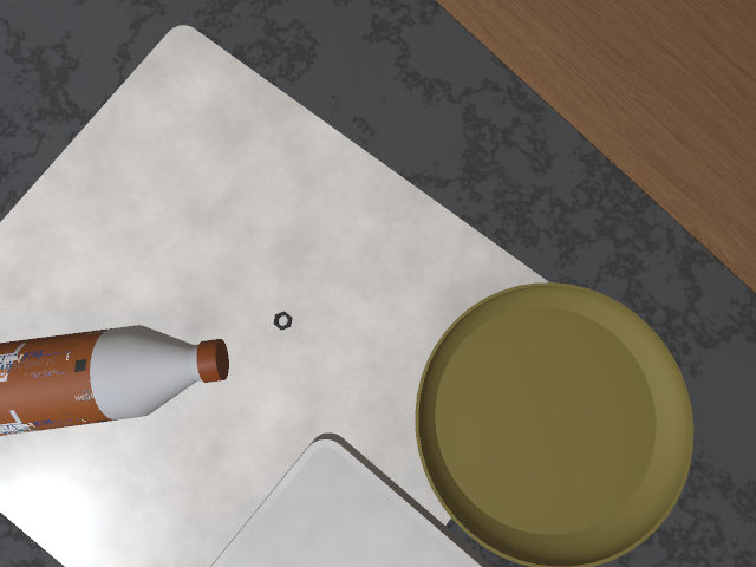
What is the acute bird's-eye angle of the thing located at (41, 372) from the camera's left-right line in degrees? 8
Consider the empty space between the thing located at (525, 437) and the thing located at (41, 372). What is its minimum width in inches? 5.5
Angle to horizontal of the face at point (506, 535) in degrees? 37
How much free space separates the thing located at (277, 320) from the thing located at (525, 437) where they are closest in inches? 4.3
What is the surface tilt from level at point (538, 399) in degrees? 0
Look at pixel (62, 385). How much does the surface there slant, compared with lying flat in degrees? 6
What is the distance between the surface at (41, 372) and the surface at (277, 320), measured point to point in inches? 6.1
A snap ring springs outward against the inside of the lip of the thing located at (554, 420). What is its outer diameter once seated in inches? 7.9
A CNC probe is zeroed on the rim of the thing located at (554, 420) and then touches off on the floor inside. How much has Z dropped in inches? 0.7
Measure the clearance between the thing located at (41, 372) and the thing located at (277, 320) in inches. 1.5
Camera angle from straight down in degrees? 8
